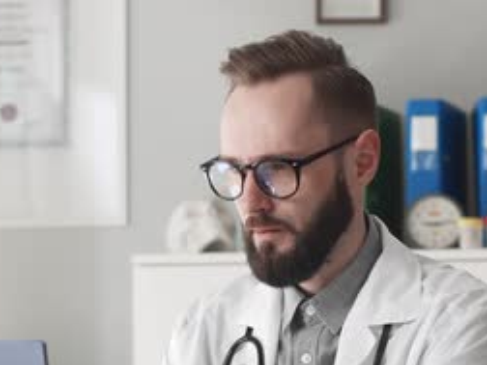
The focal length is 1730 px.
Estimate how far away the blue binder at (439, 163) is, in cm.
425.0
